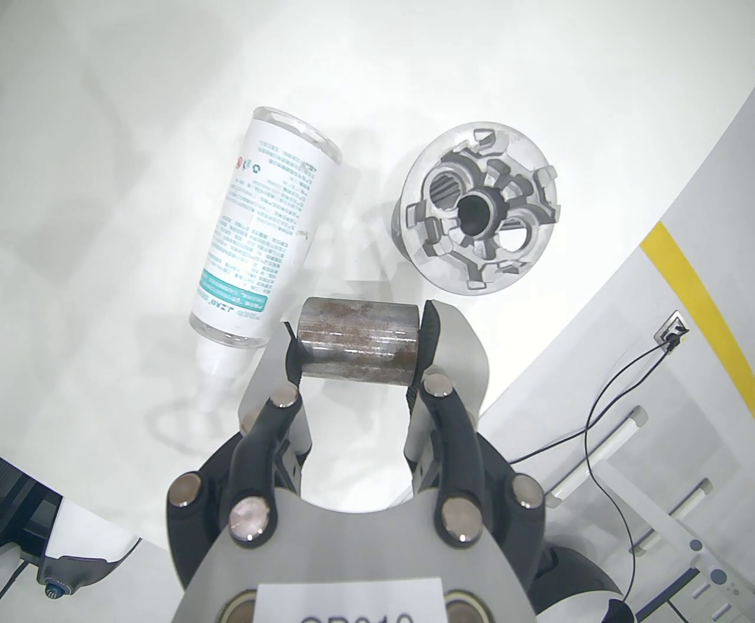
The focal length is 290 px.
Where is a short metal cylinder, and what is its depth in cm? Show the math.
Pixel: (347, 340)
Edges: (297, 335), (417, 346)
Apparent size = sqrt((417 - 297)^2 + (346 - 335)^2) = 121 px
Physical size ≈ 4.6 cm
Depth = focal length * physical size / apparent size = 290 * 4.6 / 121 = 11.0 cm
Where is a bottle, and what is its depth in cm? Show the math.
Pixel: (286, 165)
Edges: (209, 249), (293, 279)
Apparent size = sqrt((293 - 209)^2 + (279 - 249)^2) = 89 px
Physical size ≈ 3.5 cm
Depth = focal length * physical size / apparent size = 290 * 3.5 / 89 = 11.4 cm
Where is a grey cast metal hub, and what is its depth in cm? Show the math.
Pixel: (481, 180)
Edges: (443, 289), (512, 128)
Apparent size = sqrt((512 - 443)^2 + (289 - 128)^2) = 175 px
Physical size ≈ 6.0 cm
Depth = focal length * physical size / apparent size = 290 * 6.0 / 175 = 9.9 cm
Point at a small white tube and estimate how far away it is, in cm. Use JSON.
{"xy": [638, 416], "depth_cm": 88.9}
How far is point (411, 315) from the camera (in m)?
0.116
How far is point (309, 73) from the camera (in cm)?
12.8
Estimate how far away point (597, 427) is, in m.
0.919
